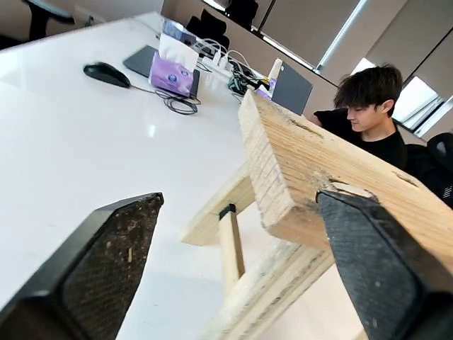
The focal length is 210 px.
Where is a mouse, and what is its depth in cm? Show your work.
Pixel: (101, 71)
Edge pixels: (105, 81), (110, 65)
Size in the image = sqrt((110 - 105)^2 + (81 - 65)^2) = 17 px
Physical size ≈ 4.4 cm
Depth = focal length * physical size / size in the image = 210 * 4.4 / 17 = 54.4 cm
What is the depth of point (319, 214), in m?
0.10
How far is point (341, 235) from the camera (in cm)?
7.7
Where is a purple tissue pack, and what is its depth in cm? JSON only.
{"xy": [168, 76], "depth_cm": 63.9}
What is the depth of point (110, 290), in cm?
6.3
